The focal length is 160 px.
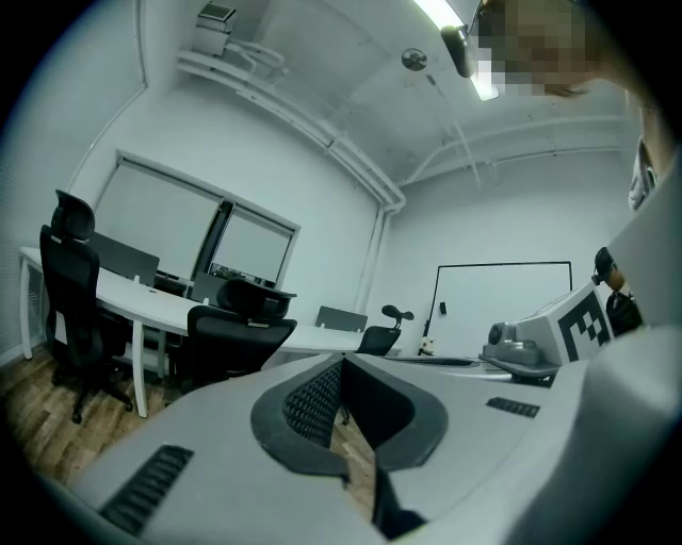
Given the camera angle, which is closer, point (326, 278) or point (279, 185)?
point (279, 185)

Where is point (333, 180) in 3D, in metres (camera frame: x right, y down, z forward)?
(-0.103, -1.204, 1.890)

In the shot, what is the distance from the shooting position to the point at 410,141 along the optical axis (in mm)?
1814

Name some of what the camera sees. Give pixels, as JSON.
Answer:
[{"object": "counter", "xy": [128, 296]}, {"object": "high-backed chair", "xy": [66, 293]}, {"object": "whiteboard", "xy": [501, 309]}]

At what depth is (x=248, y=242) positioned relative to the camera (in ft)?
4.915

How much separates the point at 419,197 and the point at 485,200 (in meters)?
0.975

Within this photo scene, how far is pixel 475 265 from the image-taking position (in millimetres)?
1166

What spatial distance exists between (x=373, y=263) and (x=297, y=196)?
4.417 ft

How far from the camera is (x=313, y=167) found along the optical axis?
5.632 ft

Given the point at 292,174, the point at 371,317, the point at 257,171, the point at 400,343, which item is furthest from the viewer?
the point at 371,317

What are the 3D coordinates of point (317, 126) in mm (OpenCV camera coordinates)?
(-259, -1603, 1369)

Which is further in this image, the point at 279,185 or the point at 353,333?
the point at 353,333

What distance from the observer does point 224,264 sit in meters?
1.360

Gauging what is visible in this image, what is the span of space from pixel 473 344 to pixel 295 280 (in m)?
1.699

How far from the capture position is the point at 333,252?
190.9 cm

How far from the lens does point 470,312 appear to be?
1.097 m

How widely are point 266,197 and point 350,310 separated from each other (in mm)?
1632

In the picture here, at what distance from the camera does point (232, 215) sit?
138.3cm
